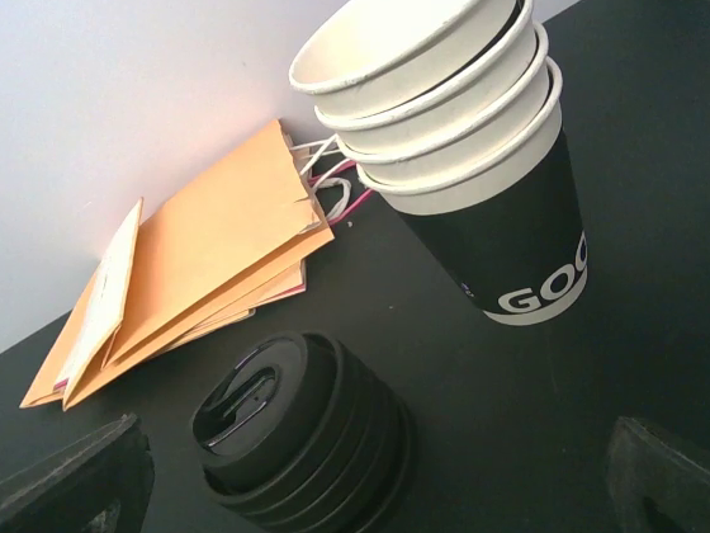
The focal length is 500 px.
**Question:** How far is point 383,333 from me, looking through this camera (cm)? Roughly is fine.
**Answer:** 30 cm

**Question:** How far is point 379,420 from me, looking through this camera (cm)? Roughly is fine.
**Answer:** 22 cm

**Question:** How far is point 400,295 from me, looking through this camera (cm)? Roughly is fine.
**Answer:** 31 cm

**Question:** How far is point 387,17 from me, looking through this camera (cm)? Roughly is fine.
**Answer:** 20 cm

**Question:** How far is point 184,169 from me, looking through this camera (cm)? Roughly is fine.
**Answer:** 55 cm

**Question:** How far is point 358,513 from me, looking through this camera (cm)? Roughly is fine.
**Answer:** 21 cm

